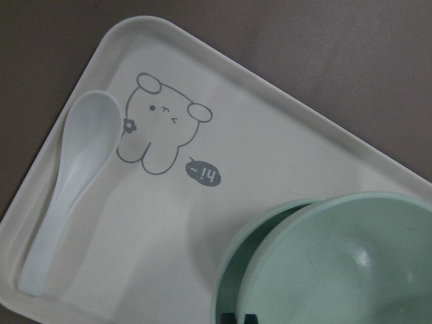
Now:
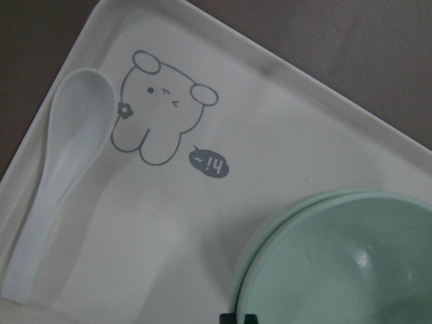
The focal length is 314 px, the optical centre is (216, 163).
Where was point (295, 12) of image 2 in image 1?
[282, 39]
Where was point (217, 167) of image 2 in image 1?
[211, 177]
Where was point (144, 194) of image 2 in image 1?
[145, 199]
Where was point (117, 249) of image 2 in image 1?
[120, 248]
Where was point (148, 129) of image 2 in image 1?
[150, 142]
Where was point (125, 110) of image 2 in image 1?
[129, 125]
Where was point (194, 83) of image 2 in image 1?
[190, 102]
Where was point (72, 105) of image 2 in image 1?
[83, 122]
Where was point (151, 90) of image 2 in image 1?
[153, 108]
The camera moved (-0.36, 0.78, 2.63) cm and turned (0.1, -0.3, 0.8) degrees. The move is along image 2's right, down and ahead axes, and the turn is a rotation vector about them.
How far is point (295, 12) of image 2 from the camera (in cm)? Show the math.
Match in image 1: (282, 39)
Lens distortion: small
Corrected for the turn = (282, 39) rotated by (-0.1, 0.3, -0.8) degrees = (282, 39)
Disparity in y = 39 - 12 = 27 px
Pixels from centre = 39 - 163 = -124 px
Depth = (focal length * move down - pixels from centre * move ahead) / disparity = (314 * 0.78 - (-124) * 2.63) / 27 = (244.92 - (-326.12)) / 27 = 571.04 / 27 = 21.1 cm
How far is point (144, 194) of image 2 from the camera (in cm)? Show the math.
Match in image 1: (145, 199)
Lens distortion: small
Corrected for the turn = (145, 199) rotated by (-0.1, 0.3, -0.8) degrees = (147, 200)
Disparity in y = 200 - 194 = 6 px, too small to triangulate
Depth by eye: about 20.4 cm
